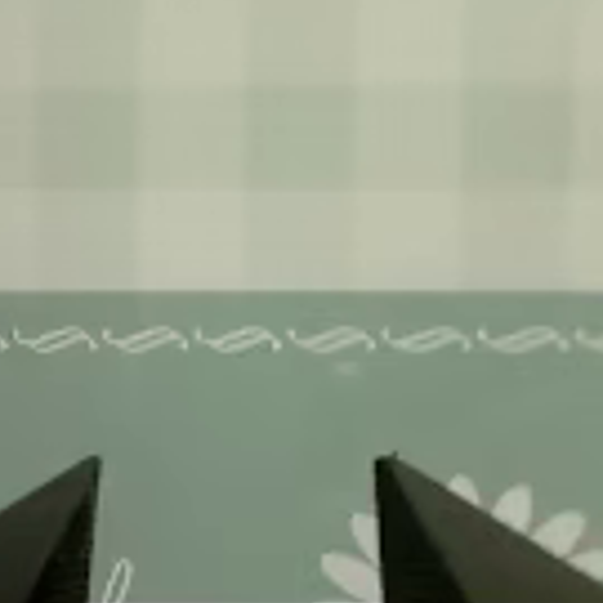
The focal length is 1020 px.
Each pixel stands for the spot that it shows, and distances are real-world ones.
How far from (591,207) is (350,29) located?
0.369ft

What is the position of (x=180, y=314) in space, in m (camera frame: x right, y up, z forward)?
(-0.047, -0.005, 0.395)

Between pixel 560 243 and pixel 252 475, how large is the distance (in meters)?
0.15

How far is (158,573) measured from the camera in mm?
403

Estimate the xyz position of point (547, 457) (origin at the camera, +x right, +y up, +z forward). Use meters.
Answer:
(0.093, -0.059, 0.397)

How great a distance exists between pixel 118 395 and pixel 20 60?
0.14 m

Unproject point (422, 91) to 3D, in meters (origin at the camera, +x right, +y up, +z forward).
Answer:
(0.045, 0.079, 0.387)

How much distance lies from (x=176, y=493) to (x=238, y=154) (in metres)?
0.14

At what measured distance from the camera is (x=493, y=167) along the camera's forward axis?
390 mm

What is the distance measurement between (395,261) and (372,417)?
0.06m

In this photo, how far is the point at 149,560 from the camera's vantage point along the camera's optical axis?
403 mm

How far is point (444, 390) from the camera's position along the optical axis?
0.40 m

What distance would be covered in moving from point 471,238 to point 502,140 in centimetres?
3.8

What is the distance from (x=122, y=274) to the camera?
39.3 centimetres

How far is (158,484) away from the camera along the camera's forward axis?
400mm

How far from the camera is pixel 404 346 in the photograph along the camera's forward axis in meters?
0.40

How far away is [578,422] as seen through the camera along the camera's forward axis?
39.6cm

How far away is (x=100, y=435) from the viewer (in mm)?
399
